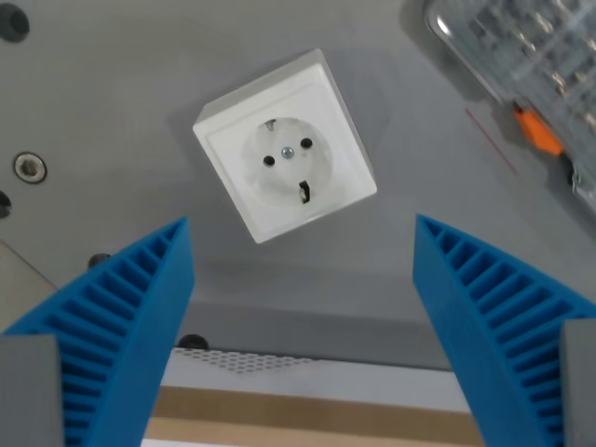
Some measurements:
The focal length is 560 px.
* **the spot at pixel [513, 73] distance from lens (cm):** 25.9
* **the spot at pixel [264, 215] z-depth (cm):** 25.4
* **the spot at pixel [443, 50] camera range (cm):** 27.1
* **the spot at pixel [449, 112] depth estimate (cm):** 28.2
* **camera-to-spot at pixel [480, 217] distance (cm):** 30.4
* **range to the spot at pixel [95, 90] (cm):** 28.2
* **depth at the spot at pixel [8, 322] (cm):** 33.7
